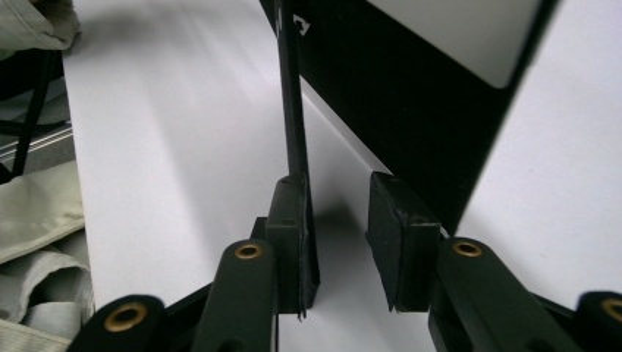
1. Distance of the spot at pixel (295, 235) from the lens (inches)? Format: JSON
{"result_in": 2.9}
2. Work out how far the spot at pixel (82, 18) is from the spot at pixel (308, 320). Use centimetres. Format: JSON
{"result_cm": 37.9}
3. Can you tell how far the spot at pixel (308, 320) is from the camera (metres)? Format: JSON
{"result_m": 0.158}
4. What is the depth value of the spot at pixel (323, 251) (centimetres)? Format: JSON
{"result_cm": 17.7}
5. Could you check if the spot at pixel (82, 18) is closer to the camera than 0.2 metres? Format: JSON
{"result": false}
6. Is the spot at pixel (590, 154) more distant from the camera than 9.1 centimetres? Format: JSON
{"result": true}
